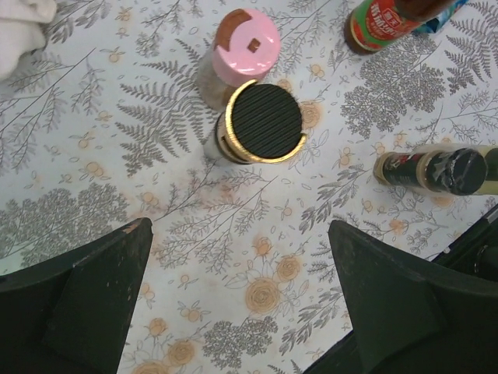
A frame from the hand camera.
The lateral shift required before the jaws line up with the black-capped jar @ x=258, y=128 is 0.009 m to the right.
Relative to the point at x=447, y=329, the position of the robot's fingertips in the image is higher.
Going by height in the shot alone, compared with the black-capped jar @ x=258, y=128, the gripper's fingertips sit lower.
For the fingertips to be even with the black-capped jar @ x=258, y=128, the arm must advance 0.039 m.
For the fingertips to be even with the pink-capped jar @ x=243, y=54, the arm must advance 0.126 m.
